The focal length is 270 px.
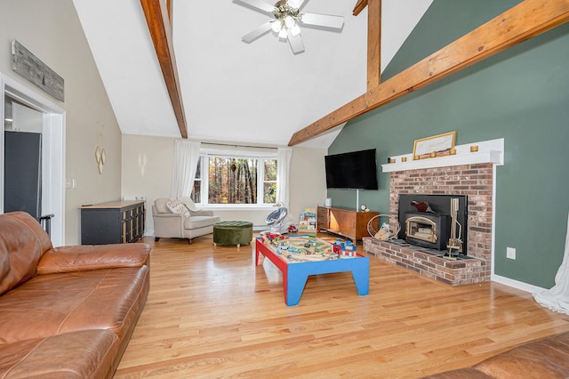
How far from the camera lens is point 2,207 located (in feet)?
7.27

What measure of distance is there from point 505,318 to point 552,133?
185 centimetres

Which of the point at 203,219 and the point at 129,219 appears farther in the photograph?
the point at 203,219

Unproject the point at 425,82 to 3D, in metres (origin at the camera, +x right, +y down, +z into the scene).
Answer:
(1.40, -1.07, 2.68)

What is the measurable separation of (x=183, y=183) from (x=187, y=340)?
14.3 feet

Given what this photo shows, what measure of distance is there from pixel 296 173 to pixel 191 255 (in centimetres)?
347

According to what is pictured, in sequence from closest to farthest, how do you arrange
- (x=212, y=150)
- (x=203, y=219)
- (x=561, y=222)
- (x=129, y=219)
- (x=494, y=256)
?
(x=561, y=222)
(x=494, y=256)
(x=129, y=219)
(x=203, y=219)
(x=212, y=150)

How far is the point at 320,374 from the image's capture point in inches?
59.1

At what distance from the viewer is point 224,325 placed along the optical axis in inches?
79.9

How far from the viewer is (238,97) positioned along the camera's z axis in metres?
5.08

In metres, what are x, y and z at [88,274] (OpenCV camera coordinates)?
(-1.33, 0.58, 1.82)

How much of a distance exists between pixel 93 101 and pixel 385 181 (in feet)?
16.1

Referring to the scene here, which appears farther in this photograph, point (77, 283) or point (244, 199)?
point (244, 199)

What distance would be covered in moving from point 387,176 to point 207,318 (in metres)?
3.85

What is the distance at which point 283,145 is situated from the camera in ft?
21.5

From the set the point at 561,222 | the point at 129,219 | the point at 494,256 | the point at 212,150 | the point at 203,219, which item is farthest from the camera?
the point at 212,150

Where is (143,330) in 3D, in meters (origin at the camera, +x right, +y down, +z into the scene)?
(-1.02, 1.02, 1.94)

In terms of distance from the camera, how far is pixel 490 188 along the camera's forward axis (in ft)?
10.2

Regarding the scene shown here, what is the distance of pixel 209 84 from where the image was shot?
4.73 metres

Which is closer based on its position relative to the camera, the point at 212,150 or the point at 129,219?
the point at 129,219

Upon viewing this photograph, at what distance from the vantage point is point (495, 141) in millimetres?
3076

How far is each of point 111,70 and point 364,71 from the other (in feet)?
13.7

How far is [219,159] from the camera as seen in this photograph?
6363mm
